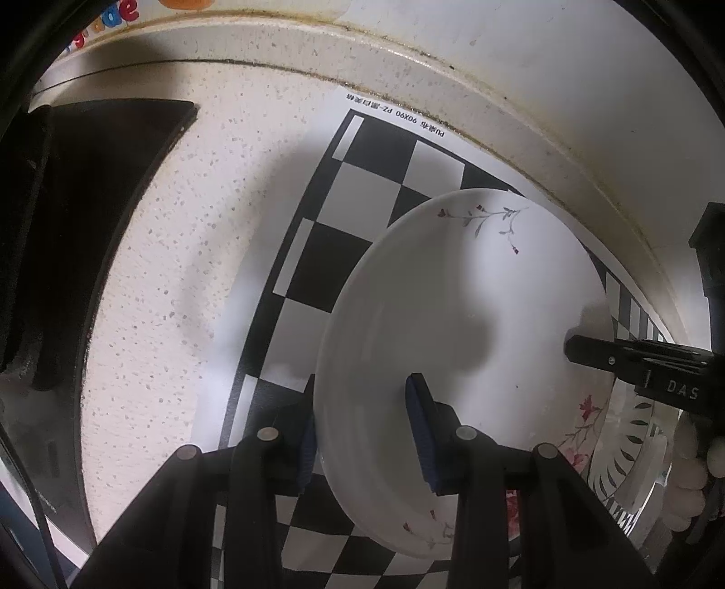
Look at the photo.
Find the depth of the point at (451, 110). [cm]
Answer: 18.6
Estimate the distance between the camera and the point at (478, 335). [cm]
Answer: 17.4
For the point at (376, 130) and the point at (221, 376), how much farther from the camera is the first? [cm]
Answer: 3.4
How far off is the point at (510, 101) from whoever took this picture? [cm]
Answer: 16.4
